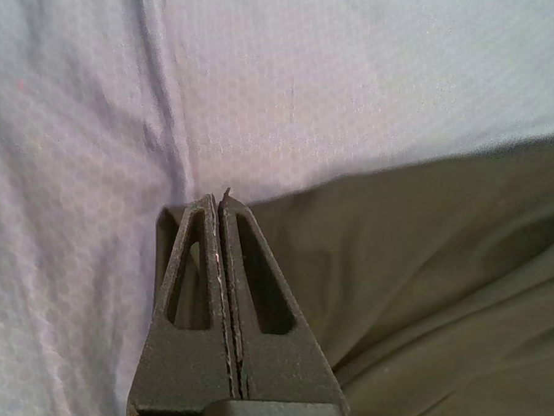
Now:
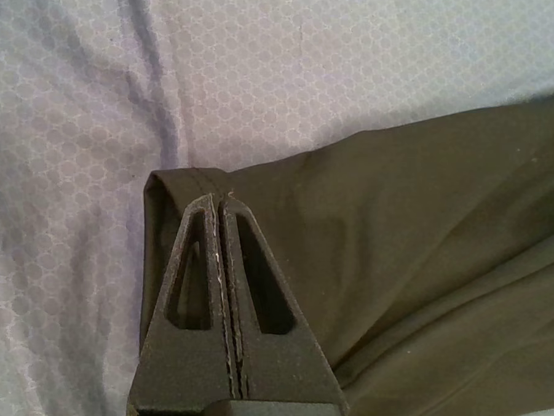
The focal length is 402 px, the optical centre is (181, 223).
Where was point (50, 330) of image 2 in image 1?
[75, 338]
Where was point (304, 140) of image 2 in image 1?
[295, 180]
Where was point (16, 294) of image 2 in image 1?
[48, 306]
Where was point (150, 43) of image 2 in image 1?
[164, 99]
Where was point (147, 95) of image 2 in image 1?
[160, 141]
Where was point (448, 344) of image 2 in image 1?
[423, 364]
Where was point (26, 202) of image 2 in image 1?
[57, 230]
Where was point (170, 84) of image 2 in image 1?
[180, 132]
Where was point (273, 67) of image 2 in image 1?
[269, 118]
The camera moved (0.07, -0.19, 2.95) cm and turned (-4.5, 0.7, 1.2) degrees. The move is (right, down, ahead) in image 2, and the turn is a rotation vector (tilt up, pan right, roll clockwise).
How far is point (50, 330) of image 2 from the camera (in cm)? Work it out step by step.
Same point in image 1: (75, 338)
Lens distortion: small
With the camera's turn undone = (75, 338) rotated by (4.5, -0.7, -1.2) degrees = (74, 307)
Parallax in x = 74 - 50 = 24 px
Pixels from centre = 74 - 181 = -107 px
Depth = (focal length * move right - pixels from centre * move ahead) / parallax = (402 * 0.07 - (-107) * 2.95) / 24 = (28.14 - (-315.65)) / 24 = 343.79 / 24 = 14.3 cm
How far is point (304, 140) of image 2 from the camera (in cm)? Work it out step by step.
Same point in image 1: (295, 180)
Lens distortion: small
With the camera's turn undone = (295, 180) rotated by (4.5, -0.7, -1.2) degrees = (290, 146)
Parallax in x = 290 - 304 = -14 px
Pixels from centre = 290 - 181 = 109 px
Depth = (focal length * move right - pixels from centre * move ahead) / parallax = (402 * 0.07 - 109 * 2.95) / (-14) = (28.14 - 321.55) / (-14) = -293.41 / (-14) = 21.0 cm
